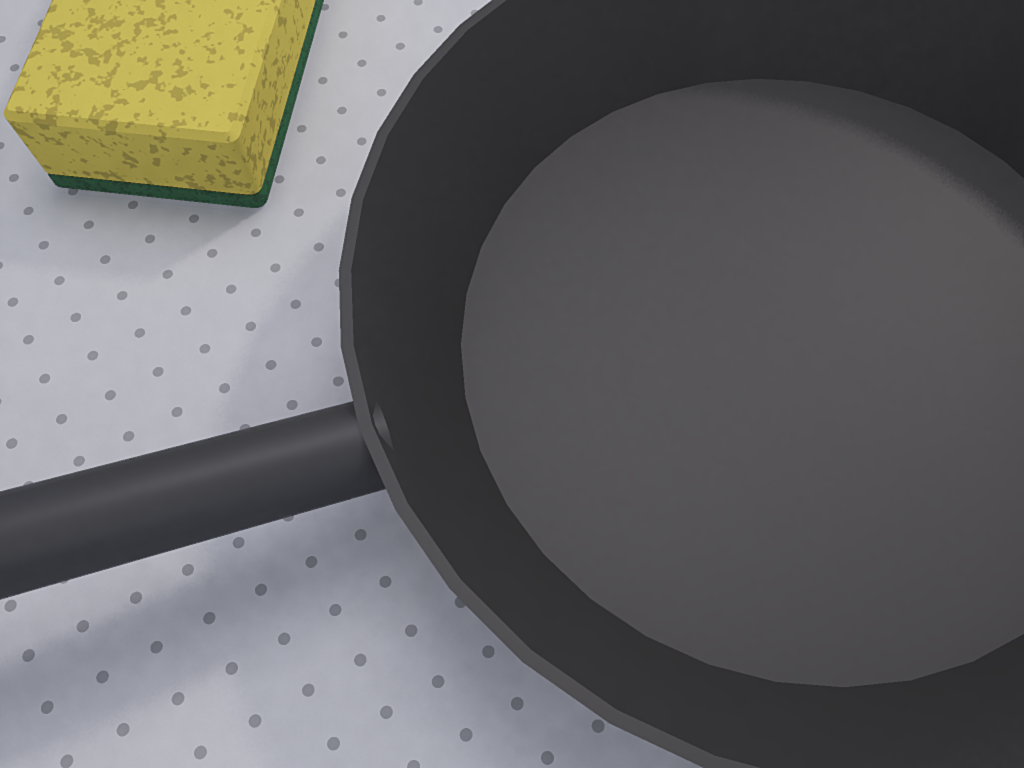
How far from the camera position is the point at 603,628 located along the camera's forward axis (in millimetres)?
225

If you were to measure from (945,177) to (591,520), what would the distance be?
153 mm

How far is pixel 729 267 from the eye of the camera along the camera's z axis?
277 mm

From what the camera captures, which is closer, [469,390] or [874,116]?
[469,390]

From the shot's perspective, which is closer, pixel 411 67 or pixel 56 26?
pixel 56 26

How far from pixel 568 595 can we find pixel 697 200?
0.416 feet

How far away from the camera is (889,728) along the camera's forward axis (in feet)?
0.68

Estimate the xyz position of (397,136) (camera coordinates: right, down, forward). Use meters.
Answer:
(-0.030, -0.064, 0.250)

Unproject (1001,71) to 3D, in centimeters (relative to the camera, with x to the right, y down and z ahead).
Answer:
(14.5, -9.2, 28.3)

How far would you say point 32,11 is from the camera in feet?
1.07

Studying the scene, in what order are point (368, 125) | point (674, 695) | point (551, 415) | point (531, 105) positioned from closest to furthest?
point (674, 695), point (551, 415), point (531, 105), point (368, 125)

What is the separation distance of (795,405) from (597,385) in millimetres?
54

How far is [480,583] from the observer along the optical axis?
0.20m

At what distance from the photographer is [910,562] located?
0.793ft

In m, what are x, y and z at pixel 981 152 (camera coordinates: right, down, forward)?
(0.143, -0.071, 0.293)

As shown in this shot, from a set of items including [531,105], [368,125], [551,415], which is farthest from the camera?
[368,125]

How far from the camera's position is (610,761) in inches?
8.94

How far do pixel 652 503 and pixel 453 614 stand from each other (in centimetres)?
5.8

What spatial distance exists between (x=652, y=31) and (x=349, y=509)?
0.17 meters

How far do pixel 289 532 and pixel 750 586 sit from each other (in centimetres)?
11.9

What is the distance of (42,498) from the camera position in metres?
0.20

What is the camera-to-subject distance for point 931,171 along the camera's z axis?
0.952 feet
